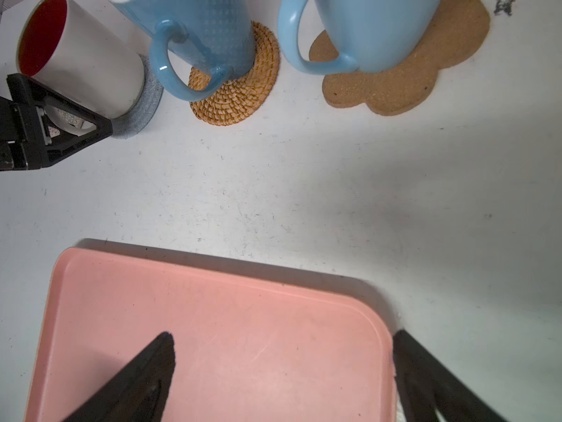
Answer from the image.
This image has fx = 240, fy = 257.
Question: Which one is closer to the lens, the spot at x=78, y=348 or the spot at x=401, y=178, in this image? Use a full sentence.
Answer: Out of the spot at x=78, y=348 and the spot at x=401, y=178, closest to the camera is the spot at x=401, y=178.

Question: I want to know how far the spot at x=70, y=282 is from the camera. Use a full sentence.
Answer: The camera sees the spot at x=70, y=282 at a depth of 29.3 cm.

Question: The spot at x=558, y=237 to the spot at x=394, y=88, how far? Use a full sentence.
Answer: Taking depth into account, the spot at x=558, y=237 and the spot at x=394, y=88 are 13.5 cm apart.

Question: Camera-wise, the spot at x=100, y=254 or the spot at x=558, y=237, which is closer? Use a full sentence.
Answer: In the comparison between the spot at x=100, y=254 and the spot at x=558, y=237, the closer to the camera is the spot at x=558, y=237.

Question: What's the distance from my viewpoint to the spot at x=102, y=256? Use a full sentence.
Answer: Looking through the camera, the spot at x=102, y=256 is about 27.7 cm away.

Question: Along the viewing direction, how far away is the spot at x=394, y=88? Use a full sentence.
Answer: In camera coordinates, the spot at x=394, y=88 has a depth of 18.0 cm.

